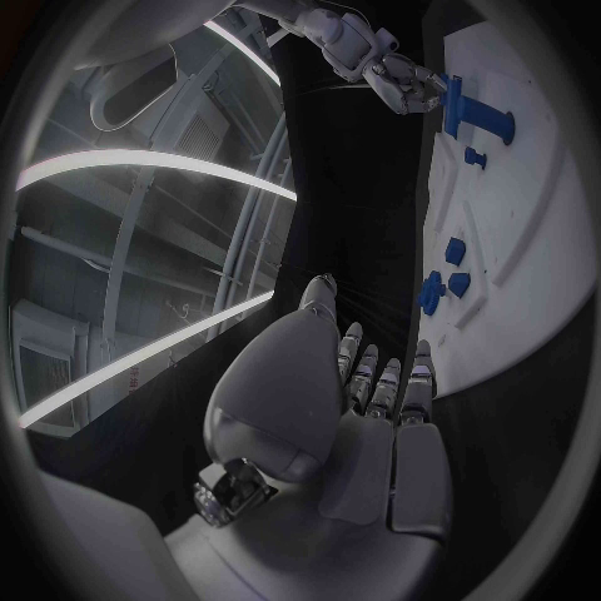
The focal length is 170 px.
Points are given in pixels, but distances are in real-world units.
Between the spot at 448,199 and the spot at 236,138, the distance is 2922 mm.
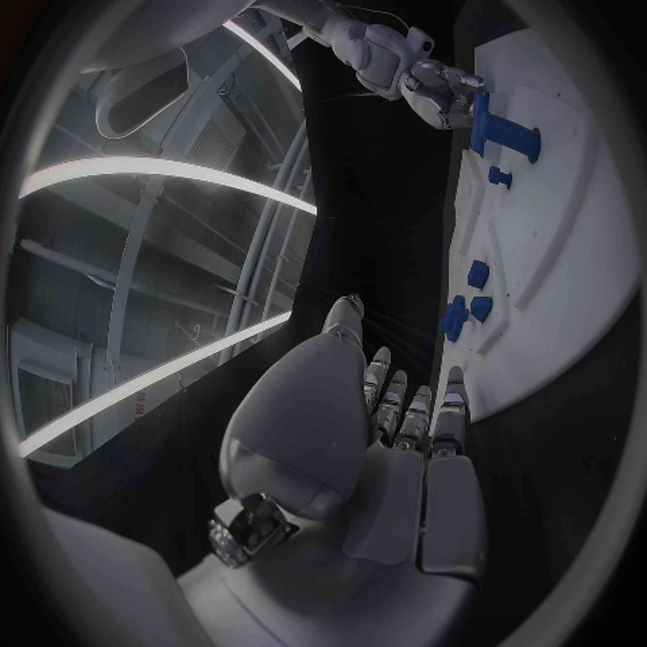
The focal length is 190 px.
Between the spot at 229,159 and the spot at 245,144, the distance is 328 mm.
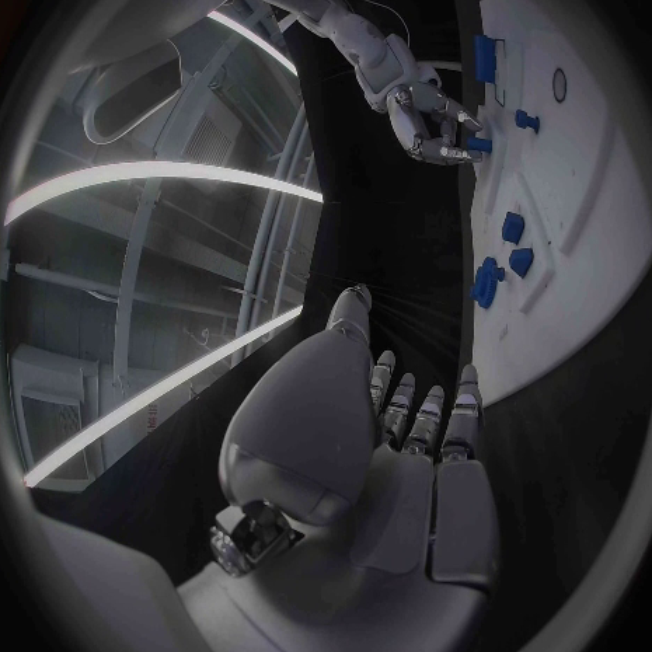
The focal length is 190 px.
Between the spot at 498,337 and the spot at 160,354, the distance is 2678 mm.
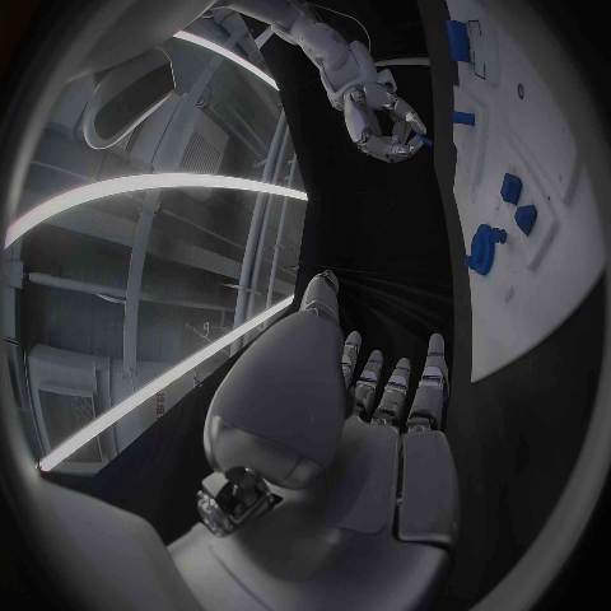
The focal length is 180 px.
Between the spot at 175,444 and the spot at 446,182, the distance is 1166 mm.
